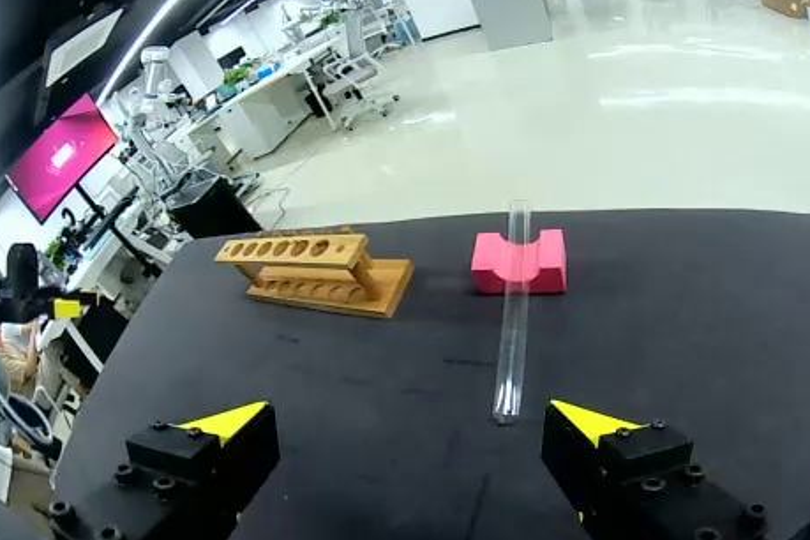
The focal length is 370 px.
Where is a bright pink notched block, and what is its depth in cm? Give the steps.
Pixel: (542, 263)
Edge pixels: (471, 263), (565, 260)
Apparent size = sqrt((565 - 471)^2 + (263 - 260)^2) = 94 px
True size ≈ 8.1 cm
Distance from the camera = focal length * true size / apparent size = 370 * 8.1 / 94 = 31.9 cm
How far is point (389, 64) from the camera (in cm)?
429.0
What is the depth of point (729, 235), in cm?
27.1
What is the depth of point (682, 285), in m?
0.265
